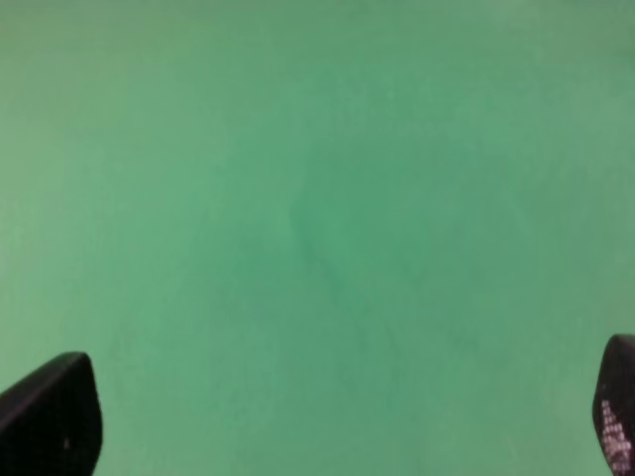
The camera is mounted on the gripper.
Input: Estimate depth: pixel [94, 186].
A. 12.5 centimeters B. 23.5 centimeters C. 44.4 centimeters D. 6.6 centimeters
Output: C
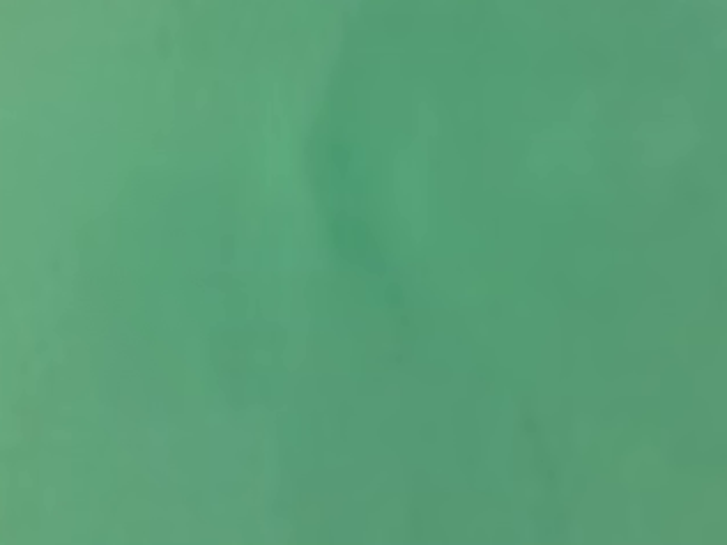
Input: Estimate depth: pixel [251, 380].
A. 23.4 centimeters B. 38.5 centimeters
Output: B
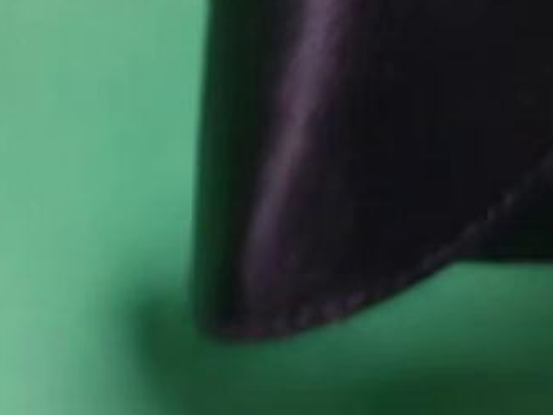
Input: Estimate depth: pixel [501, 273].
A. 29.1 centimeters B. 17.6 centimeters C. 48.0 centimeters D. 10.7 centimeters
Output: B
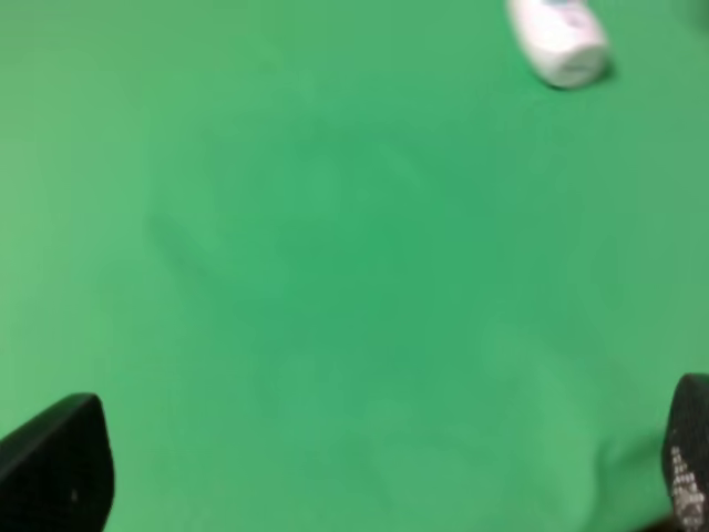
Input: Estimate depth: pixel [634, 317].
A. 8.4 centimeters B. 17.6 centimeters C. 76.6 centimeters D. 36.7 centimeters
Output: D
